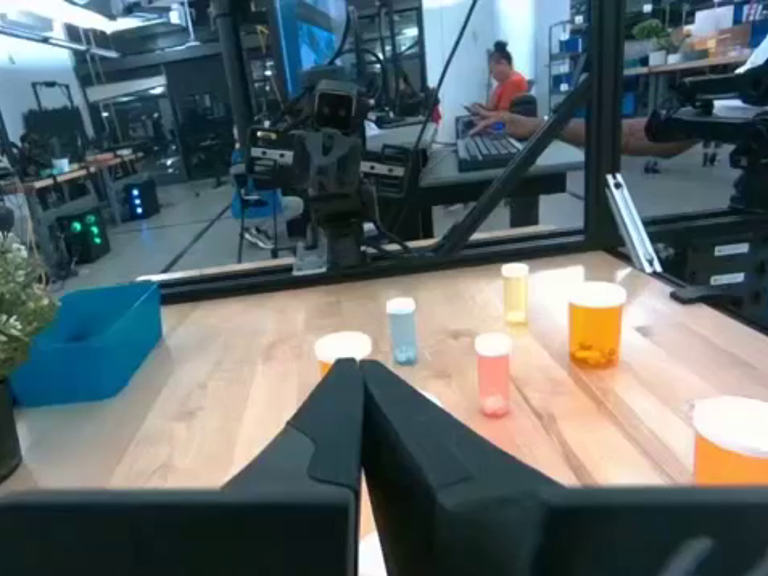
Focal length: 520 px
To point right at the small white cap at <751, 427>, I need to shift 20.5 cm to the right and 9.3 cm down.
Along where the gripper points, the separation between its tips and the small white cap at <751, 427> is 12.1 cm.
